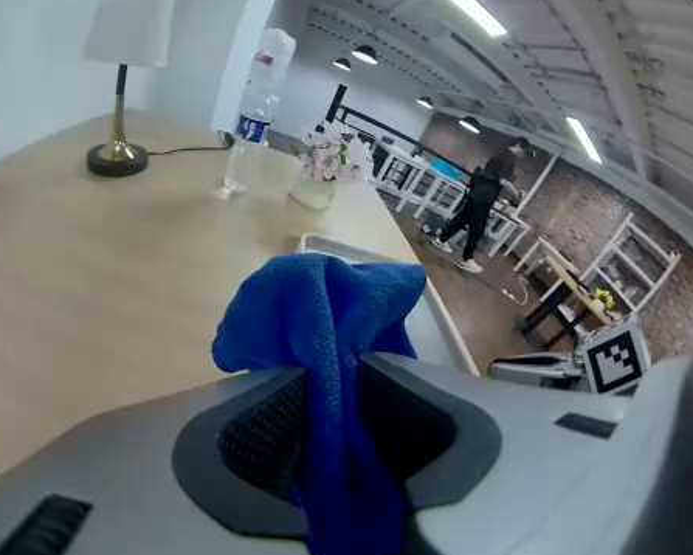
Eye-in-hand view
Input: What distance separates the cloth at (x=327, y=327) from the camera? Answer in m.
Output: 0.107 metres
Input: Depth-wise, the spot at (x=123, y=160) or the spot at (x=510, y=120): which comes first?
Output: the spot at (x=123, y=160)
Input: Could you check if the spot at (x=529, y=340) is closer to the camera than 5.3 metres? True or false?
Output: true
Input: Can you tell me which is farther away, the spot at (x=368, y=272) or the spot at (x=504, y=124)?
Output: the spot at (x=504, y=124)
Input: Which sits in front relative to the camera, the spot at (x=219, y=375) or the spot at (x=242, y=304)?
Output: the spot at (x=242, y=304)
